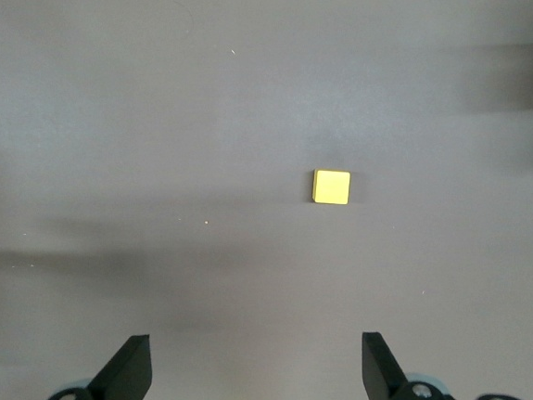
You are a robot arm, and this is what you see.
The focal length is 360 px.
Can you confirm the jaws are lined up with the yellow block seen at (330, 184) to within 50 mm?
Options: Yes | No
No
What's the forward offset of the yellow block seen at (330, 184) from the fingertips along the tool axis?
Options: 827 mm | 386 mm
386 mm
